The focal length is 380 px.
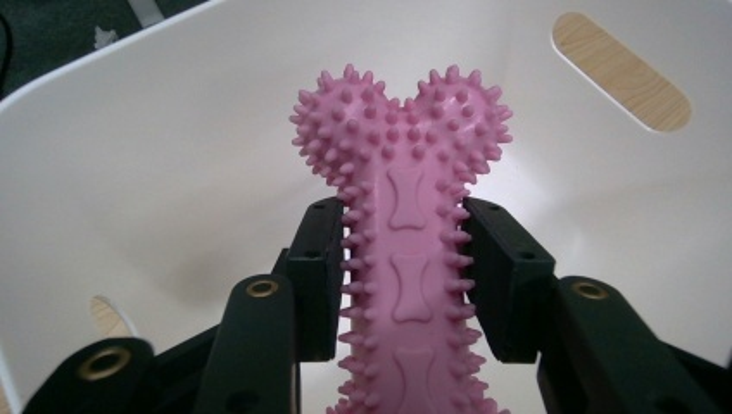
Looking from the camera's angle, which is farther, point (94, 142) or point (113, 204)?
point (113, 204)

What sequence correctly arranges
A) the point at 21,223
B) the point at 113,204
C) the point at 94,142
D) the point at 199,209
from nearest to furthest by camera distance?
the point at 21,223 < the point at 94,142 < the point at 113,204 < the point at 199,209

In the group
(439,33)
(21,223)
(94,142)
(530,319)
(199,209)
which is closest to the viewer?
(530,319)

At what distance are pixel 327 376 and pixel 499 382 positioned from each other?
103mm

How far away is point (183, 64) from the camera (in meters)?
0.134

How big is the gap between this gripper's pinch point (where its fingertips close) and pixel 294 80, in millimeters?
103

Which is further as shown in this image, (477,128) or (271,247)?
(271,247)

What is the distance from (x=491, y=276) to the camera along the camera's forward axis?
8.1cm

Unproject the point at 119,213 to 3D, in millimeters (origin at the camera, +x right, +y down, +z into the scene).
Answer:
(-103, 3, 156)

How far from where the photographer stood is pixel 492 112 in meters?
0.097

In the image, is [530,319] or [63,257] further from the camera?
[63,257]

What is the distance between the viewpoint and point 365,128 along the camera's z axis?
0.309ft

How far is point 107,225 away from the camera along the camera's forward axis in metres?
0.152

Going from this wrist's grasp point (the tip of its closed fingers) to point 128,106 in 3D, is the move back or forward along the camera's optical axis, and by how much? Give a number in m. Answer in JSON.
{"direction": "forward", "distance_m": 0.018}

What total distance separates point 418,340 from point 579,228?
0.710ft

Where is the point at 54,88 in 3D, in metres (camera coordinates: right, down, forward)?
(-0.091, -0.035, 0.109)

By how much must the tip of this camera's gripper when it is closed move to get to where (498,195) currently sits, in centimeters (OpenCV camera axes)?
(8.6, -1.4, 15.6)

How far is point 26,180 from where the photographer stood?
0.371 feet

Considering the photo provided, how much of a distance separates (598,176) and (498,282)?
19.8cm

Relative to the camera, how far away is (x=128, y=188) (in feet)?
0.507

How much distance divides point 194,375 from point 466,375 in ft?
0.174

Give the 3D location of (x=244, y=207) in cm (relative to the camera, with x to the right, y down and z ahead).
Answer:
(-7.2, 0.1, 22.5)

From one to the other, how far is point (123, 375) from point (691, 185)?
246 millimetres

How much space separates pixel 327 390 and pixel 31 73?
129.3 cm

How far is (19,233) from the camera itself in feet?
0.353

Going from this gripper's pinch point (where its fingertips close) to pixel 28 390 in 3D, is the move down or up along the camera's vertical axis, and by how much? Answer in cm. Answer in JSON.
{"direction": "down", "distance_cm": 3.2}

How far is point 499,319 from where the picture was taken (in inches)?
3.07
